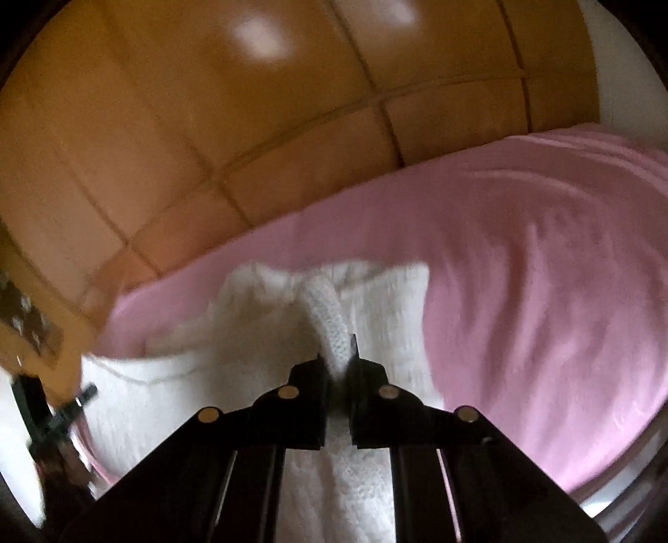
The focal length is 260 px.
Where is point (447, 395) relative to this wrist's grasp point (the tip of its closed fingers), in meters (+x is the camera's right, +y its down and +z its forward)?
(0.107, 0.072, 0.089)

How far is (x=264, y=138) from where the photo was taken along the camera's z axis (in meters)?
0.47

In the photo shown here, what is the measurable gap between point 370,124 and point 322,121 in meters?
0.10

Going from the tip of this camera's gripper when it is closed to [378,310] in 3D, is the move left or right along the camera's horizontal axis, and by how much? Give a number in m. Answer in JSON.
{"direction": "right", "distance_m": 0.035}

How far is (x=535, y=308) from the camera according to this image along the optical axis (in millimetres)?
219

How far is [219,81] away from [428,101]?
0.43m

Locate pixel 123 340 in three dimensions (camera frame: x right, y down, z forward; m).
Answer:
(-0.691, 0.188, 0.623)

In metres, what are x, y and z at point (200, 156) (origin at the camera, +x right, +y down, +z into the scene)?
(-0.304, -0.284, 0.477)

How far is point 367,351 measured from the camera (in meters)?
0.20

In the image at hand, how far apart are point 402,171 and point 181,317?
59.0cm

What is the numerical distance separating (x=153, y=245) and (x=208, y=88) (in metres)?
0.48

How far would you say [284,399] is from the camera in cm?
7.8

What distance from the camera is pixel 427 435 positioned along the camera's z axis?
0.208 ft

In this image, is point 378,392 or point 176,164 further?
point 176,164

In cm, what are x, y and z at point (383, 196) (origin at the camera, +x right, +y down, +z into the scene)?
(9.0, -16.6, 47.5)

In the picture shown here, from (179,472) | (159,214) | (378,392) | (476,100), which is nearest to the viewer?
(179,472)

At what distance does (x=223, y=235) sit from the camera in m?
0.64

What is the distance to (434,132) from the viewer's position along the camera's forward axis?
472 mm

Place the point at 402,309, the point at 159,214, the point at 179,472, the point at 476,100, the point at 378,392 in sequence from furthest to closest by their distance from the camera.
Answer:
the point at 159,214, the point at 476,100, the point at 402,309, the point at 378,392, the point at 179,472

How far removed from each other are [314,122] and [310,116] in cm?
1.5

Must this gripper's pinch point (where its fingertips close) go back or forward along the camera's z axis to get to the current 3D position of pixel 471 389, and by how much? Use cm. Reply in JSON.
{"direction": "forward", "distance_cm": 8.3}

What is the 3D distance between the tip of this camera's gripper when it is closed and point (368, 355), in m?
0.07

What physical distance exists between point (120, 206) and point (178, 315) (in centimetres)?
37.1

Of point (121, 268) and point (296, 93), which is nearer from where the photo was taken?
point (296, 93)

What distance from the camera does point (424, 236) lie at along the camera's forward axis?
1.191 feet

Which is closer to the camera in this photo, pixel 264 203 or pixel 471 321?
pixel 471 321

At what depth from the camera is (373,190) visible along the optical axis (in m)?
0.50
